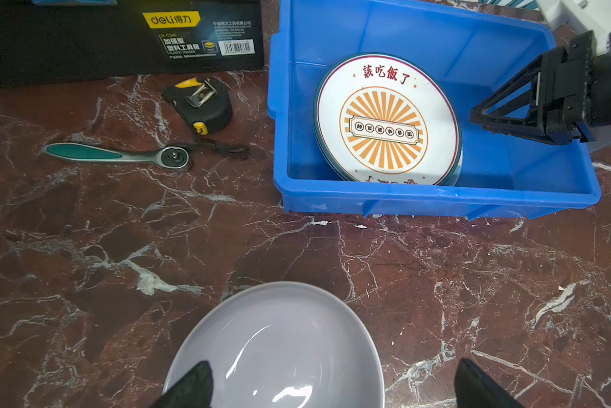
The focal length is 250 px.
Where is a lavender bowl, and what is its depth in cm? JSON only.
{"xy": [285, 362], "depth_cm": 24.4}
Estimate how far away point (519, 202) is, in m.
0.269
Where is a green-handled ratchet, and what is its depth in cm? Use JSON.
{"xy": [116, 153], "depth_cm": 29.6}
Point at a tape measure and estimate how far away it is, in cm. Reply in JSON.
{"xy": [201, 104], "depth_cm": 30.3}
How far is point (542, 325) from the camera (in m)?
0.343
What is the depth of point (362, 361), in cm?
21.2
